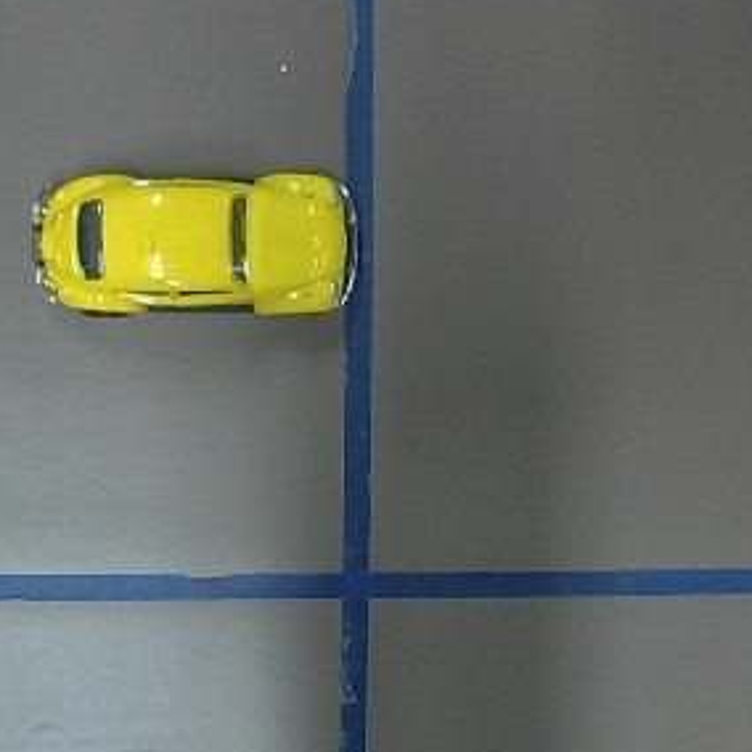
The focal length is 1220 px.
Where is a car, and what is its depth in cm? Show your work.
Location: (197, 244)
Opposite edges: (33, 244), (361, 244)
Apparent size = 361 - 33 = 328 px
True size ≈ 11.5 cm
Distance from the camera = focal length × true size / apparent size = 1220 × 11.5 / 328 = 42.8 cm
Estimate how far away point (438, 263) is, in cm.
44.7
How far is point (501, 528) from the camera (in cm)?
46.5
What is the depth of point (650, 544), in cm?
46.8
